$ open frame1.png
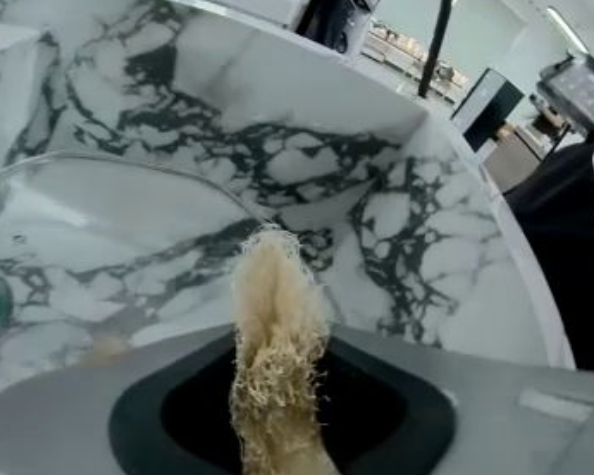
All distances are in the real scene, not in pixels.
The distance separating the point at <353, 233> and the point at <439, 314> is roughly 12.8 centimeters.
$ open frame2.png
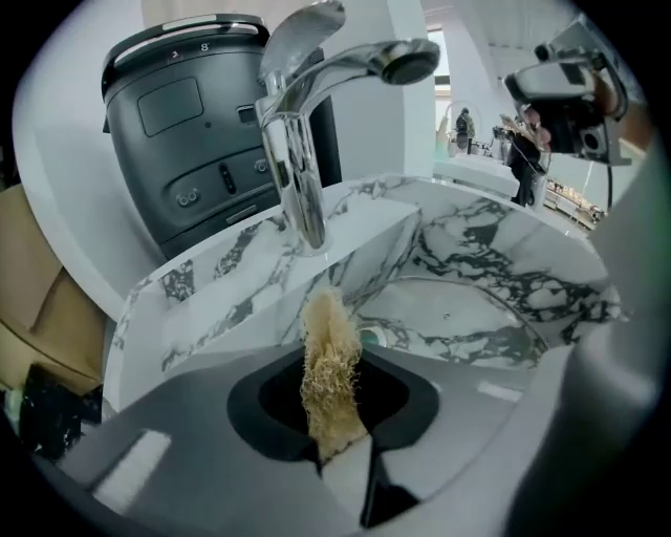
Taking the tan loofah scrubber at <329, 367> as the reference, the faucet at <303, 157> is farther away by 3.9 centimeters.
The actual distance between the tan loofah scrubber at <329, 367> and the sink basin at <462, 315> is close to 25.3 centimeters.
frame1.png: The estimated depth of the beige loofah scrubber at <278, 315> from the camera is 9.5 centimeters.
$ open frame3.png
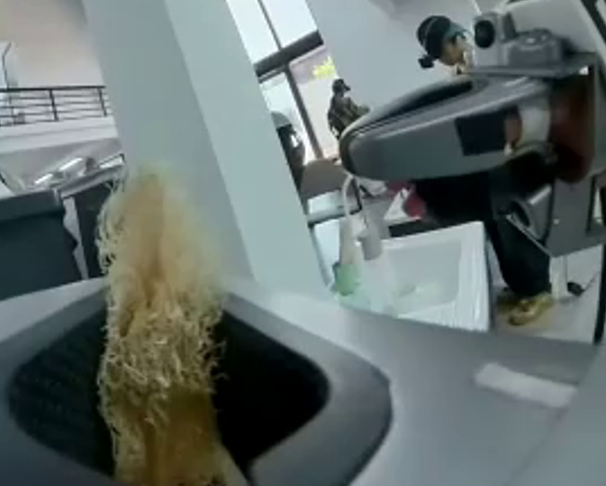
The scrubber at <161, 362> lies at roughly 9.3 centimeters from the camera.
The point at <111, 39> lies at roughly 49.6 centimeters from the camera.
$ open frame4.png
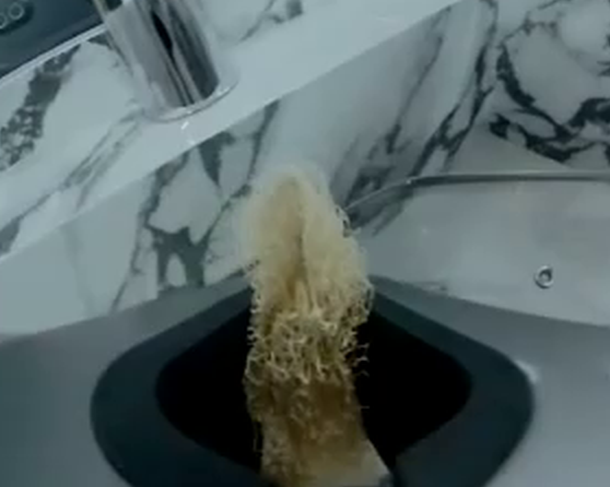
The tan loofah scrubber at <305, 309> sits 8.6 centimeters from the camera.
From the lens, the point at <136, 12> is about 9.0 centimeters away.
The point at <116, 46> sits 10.3 centimeters from the camera.
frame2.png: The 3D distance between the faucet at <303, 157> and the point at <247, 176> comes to 38.3 centimeters.
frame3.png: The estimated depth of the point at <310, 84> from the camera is 583.7 centimeters.
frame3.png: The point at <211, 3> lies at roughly 52.7 centimeters from the camera.
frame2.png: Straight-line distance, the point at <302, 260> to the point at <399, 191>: 22.2 centimeters.
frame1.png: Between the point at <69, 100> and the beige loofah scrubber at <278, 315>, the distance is 28.3 centimeters.
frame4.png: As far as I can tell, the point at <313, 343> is 8.8 centimeters from the camera.
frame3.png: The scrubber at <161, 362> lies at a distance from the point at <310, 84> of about 638.7 centimeters.
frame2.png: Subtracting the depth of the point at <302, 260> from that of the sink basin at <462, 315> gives 4.1 centimeters.
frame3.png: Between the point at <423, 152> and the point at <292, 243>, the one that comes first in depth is the point at <423, 152>.
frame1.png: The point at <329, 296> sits 23.8 centimeters from the camera.
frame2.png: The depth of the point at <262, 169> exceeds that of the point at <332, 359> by 32.8 centimeters.
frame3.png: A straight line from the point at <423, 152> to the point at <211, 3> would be 58.1 centimeters long.
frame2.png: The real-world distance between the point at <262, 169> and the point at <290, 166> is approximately 39.4 centimeters.
